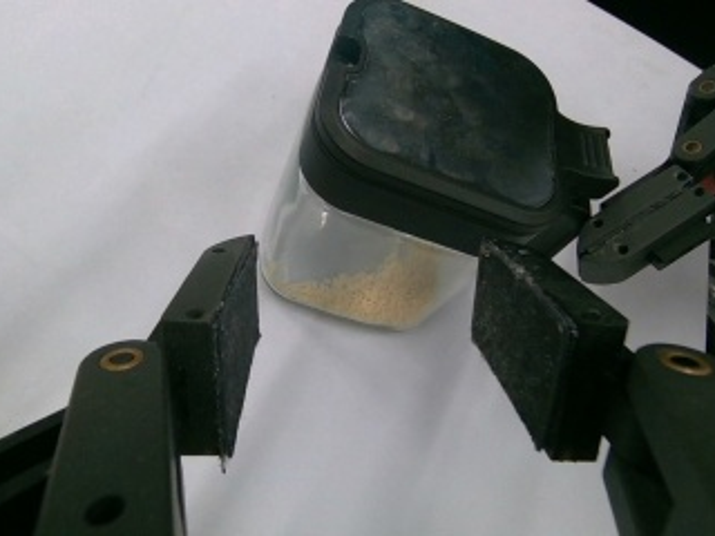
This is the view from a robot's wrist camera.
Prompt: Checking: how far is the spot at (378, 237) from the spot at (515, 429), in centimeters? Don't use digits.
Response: Eleven centimetres

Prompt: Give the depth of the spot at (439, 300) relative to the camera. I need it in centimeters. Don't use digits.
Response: Eighteen centimetres

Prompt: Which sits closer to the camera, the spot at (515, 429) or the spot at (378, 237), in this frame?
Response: The spot at (378, 237)

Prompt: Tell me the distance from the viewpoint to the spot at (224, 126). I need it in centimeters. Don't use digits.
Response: Twenty-two centimetres

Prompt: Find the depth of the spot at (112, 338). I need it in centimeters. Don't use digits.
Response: Sixteen centimetres

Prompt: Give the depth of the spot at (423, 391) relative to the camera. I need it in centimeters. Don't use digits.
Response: Nineteen centimetres

